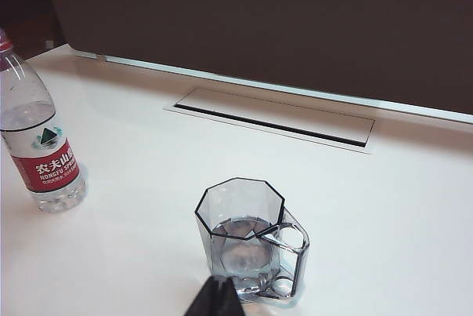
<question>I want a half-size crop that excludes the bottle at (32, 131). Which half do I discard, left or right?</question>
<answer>left</answer>
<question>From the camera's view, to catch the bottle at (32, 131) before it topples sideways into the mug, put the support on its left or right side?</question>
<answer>right</answer>
